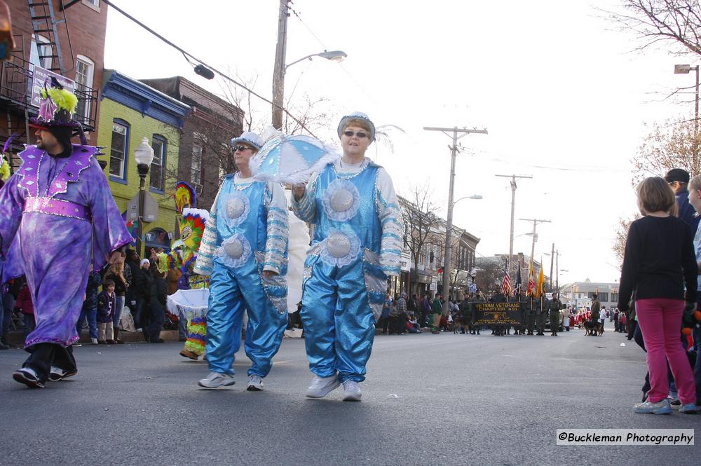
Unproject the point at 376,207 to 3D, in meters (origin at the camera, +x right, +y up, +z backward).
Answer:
(0.18, 0.18, -5.65)

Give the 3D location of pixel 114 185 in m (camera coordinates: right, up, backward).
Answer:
(-7.36, 1.49, -24.38)

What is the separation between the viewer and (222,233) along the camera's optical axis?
20.9ft

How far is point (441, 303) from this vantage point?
132ft

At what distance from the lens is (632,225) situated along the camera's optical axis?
542 centimetres

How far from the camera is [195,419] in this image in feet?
14.2

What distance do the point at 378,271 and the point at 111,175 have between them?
20.5 metres

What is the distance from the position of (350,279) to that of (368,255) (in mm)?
235

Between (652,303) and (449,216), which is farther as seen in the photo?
(449,216)

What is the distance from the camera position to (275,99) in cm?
1900

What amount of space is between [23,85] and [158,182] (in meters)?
7.13

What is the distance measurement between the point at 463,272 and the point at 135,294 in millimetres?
55420

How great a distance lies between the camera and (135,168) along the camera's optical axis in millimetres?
25766

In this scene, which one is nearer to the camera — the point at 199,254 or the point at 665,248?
the point at 665,248

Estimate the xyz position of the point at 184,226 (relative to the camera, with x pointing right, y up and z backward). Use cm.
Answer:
(-208, 8, -983)

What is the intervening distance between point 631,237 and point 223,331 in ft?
10.1

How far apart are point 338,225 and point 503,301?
26.8m

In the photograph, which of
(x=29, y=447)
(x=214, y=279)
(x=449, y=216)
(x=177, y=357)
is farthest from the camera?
(x=449, y=216)

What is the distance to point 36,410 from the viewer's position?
179 inches

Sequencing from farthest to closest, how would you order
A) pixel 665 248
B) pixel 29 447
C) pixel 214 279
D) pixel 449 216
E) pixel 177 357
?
pixel 449 216, pixel 177 357, pixel 214 279, pixel 665 248, pixel 29 447

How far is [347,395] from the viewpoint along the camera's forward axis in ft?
17.6

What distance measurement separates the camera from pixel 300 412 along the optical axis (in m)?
4.74
